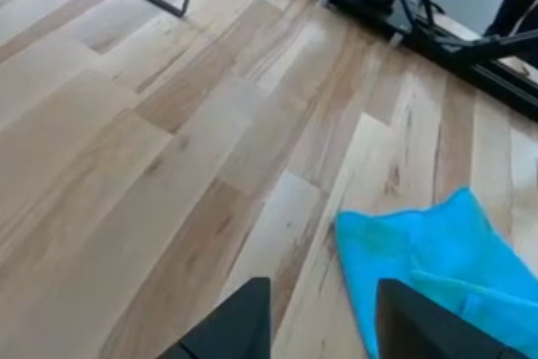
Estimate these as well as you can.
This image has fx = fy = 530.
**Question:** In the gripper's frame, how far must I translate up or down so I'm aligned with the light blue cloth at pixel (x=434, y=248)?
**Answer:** 12.0 cm down

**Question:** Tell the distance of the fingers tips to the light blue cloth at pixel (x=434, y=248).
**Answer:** 34.5 cm

